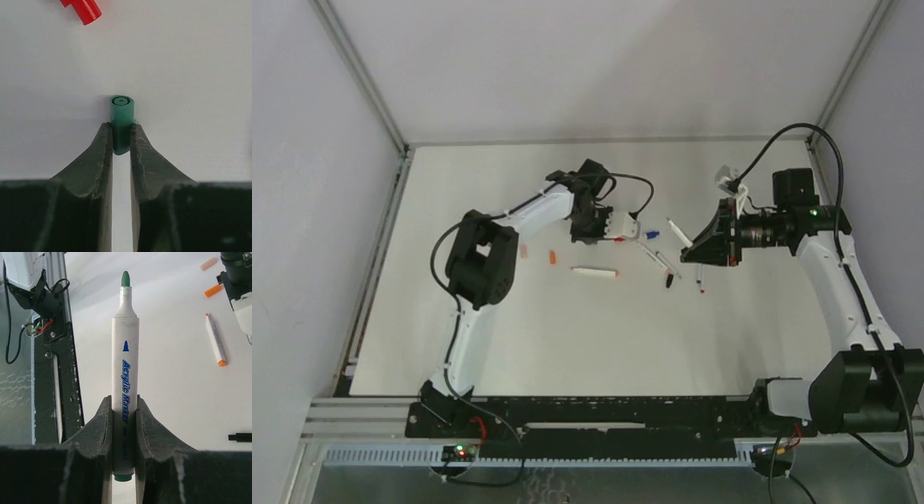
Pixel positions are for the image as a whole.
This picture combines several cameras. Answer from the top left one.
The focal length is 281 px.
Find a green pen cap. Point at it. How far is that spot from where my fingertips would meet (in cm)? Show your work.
Where the fingertips would meet: pixel (122, 130), depth ≈ 14.9 cm
Green pen cap: pixel (121, 109), depth ≈ 13.4 cm
Forward = object depth - fingertip depth = 13.4 - 14.9 = -1.5 cm
Right of the fingertips ≈ 0.0 cm
Down from the fingertips ≈ -1.2 cm
Total distance = √(forward² + right² + down²) = √((-1.5)² + 0.0² + (-1.2)²) = 1.9 cm
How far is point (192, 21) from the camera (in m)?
0.116
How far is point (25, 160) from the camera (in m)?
0.177
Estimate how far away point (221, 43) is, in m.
0.119
